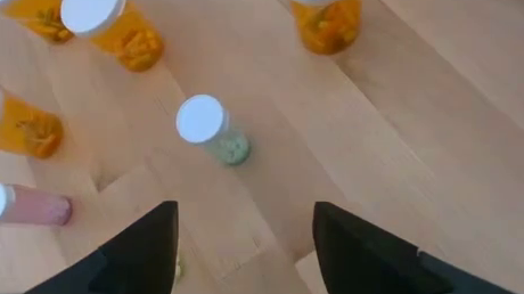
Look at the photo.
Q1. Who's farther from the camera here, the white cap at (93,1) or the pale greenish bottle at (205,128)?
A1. That's the white cap.

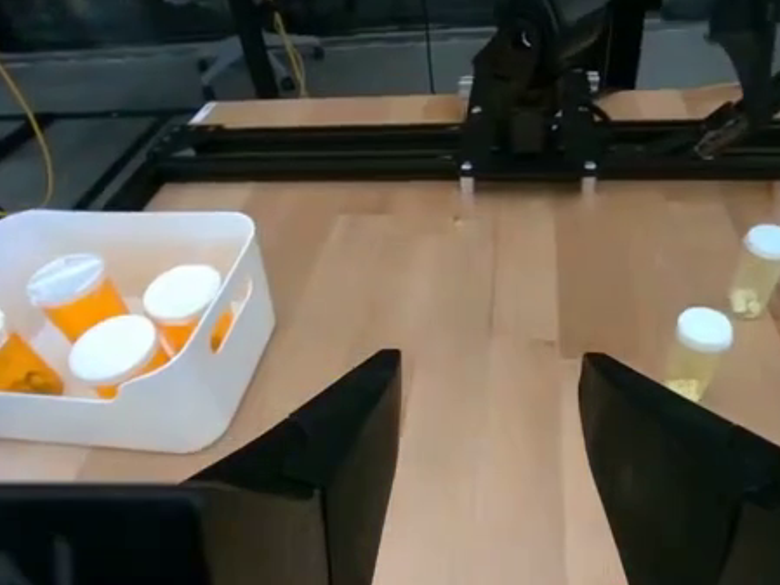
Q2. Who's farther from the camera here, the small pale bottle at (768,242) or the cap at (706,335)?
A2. That's the small pale bottle.

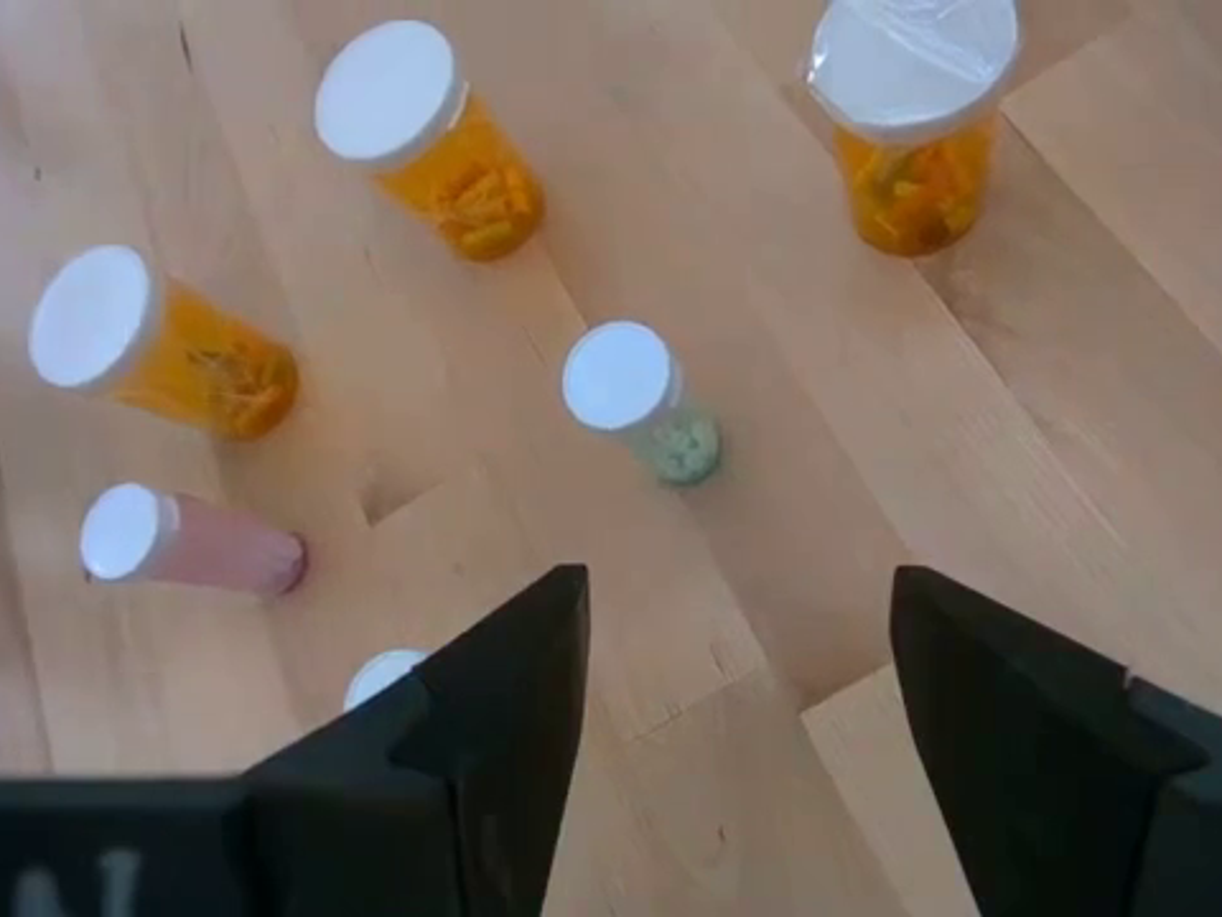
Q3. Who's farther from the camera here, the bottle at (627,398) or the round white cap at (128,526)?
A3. That's the round white cap.

